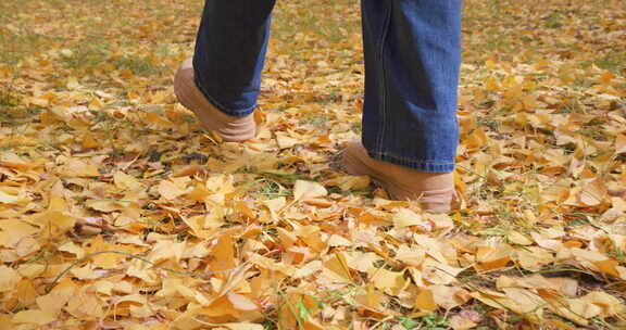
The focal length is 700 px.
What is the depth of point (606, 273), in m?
1.198
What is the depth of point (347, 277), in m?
1.200
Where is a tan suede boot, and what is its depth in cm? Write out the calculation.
Pixel: (402, 179)
Edges: (342, 155), (452, 200)
Apparent span = √((452 - 342)² + (200 - 155)²) = 119 px
Physical span ≈ 24.9 cm
Distance from the camera = focal length · physical span / apparent span = 700 · 24.9 / 119 = 146.5 cm
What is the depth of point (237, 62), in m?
1.627
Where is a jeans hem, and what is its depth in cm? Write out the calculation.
Pixel: (414, 163)
Edges: (367, 153), (453, 169)
Apparent span = √((453 - 367)² + (169 - 153)²) = 87 px
Physical span ≈ 17.9 cm
Distance from the camera = focal length · physical span / apparent span = 700 · 17.9 / 87 = 144.0 cm
